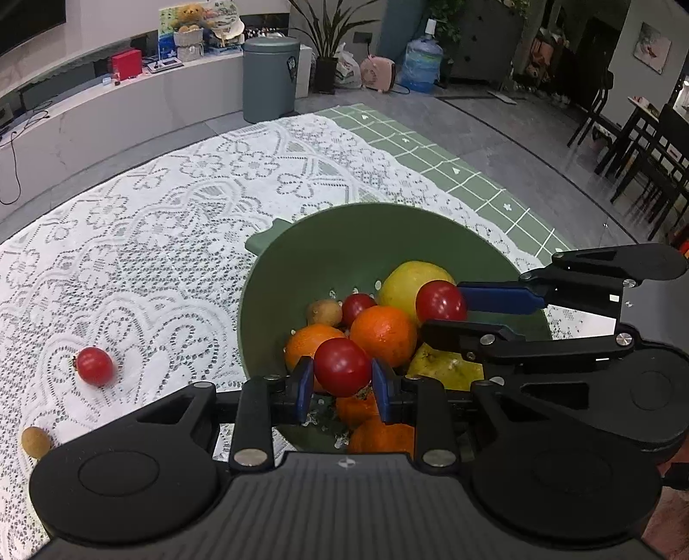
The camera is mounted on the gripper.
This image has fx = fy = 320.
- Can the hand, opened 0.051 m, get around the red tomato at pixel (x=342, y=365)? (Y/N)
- Y
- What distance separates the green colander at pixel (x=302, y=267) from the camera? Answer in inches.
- ~8.9 in
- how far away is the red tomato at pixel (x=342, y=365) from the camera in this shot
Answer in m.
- ~0.147 m
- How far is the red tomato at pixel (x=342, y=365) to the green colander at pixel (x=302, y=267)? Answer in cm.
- ~9.8 cm
